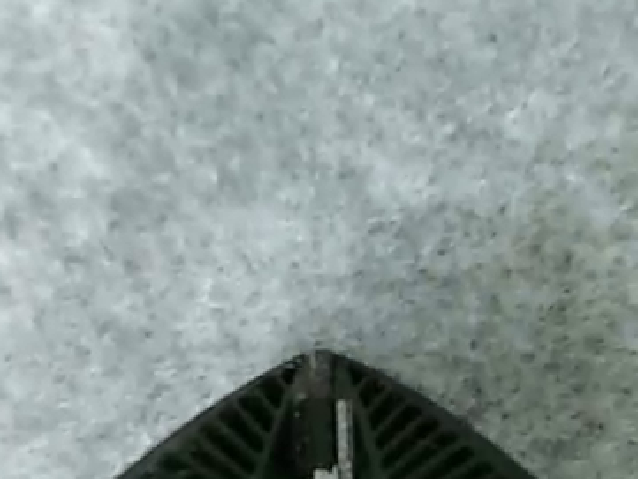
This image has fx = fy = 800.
> In this picture, how far from the camera is point (594, 195)? I need it in centimeters.
10.2
> What's the camera depth reading for point (529, 255)? I need it in centimeters.
10.5
> does the camera sit more than 20 cm from point (380, 372)
True or false?
false
> Tell me how far into the scene point (23, 108) sits, measured from the camera. I need it in centimeters.
9.9
> is the camera less than 5 cm away from point (53, 403)
True or false?
false
> How far is point (380, 372) away from point (53, 403)? I need it in centimeters.
4.4
> So how far away from us is point (548, 349) in this picture? I need it in centimeters.
10.9
> What's the camera depth reading for point (106, 136)? I need it in centimeters.
10.0
